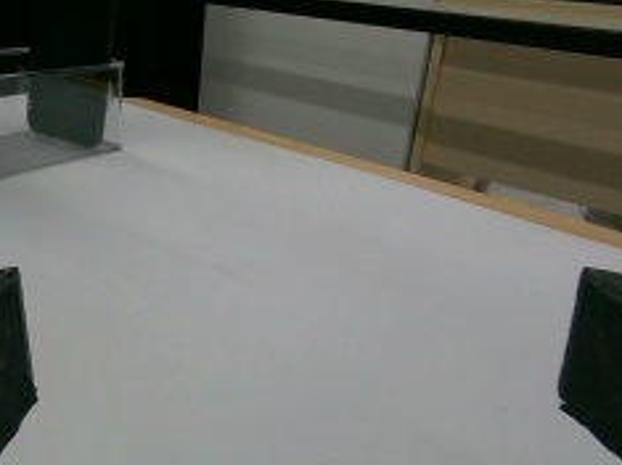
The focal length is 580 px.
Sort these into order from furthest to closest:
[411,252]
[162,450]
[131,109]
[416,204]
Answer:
[131,109]
[416,204]
[411,252]
[162,450]

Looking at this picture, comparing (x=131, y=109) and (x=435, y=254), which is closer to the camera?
(x=435, y=254)

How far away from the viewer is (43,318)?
0.834 ft

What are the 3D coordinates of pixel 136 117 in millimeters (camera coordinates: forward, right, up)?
(599, -186, 123)

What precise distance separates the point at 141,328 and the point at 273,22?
1.559 meters

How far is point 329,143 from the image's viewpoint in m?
1.690

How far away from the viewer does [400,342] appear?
273 mm

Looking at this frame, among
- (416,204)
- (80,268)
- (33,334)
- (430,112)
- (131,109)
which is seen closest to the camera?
(33,334)

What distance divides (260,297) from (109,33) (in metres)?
0.298

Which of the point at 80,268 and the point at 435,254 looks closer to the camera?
the point at 80,268

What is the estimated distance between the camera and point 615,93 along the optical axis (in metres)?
1.310

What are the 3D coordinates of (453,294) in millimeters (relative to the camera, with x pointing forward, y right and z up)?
(321, 76, -34)

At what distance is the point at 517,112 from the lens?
56.19 inches

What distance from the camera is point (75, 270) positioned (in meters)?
0.296

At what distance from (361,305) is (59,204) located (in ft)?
0.708

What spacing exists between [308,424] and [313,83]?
152.8cm

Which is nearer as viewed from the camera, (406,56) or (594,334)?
(594,334)

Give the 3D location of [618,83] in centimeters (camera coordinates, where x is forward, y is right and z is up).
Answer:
(130.1, 63.9, 31.3)

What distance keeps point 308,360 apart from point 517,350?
0.101 meters

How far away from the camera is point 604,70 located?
130.6 centimetres

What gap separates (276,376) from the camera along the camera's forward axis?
0.781ft

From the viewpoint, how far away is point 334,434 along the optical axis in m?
0.212

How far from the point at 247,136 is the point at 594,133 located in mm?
1032
